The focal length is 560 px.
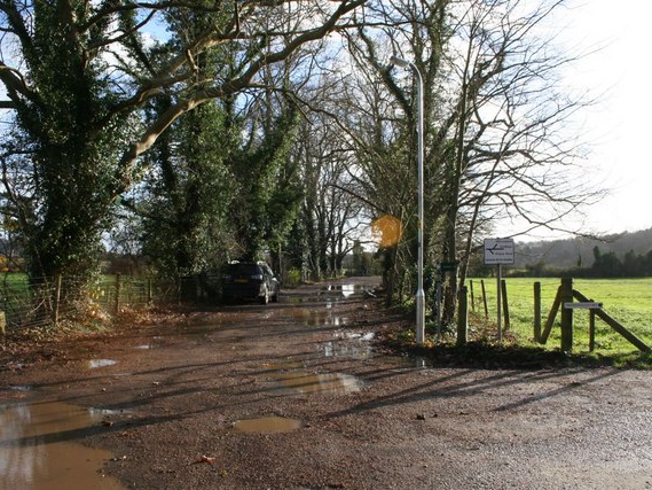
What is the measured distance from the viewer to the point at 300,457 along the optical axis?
17.5 feet

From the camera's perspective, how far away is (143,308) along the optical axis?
778 inches

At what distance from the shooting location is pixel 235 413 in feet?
22.6

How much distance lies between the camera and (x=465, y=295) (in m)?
11.4

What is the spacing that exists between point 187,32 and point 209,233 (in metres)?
10.1

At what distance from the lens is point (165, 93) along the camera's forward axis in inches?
649

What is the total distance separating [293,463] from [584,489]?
246cm

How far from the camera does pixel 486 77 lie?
14.8 m

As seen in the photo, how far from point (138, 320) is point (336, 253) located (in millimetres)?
51548

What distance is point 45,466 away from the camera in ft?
16.9

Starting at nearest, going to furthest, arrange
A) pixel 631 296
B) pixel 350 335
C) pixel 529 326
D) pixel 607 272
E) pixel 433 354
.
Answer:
1. pixel 433 354
2. pixel 350 335
3. pixel 529 326
4. pixel 631 296
5. pixel 607 272

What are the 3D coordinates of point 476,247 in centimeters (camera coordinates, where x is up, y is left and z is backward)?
(-7, -452, -1708)

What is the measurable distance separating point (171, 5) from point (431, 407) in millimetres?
12073

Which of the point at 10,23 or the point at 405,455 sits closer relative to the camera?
the point at 405,455

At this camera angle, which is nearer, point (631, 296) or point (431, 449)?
point (431, 449)

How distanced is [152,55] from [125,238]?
780 cm

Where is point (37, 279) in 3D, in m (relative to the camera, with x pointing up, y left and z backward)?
(-0.88, 7.38, -14.26)

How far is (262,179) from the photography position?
29.4 meters

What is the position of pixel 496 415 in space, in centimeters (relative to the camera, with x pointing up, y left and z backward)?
(-204, -204, -677)

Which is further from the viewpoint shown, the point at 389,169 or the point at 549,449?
the point at 389,169

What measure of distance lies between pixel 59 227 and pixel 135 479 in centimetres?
1133

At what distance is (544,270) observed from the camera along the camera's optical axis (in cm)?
4903

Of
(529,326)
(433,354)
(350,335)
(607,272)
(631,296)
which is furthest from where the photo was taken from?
(607,272)
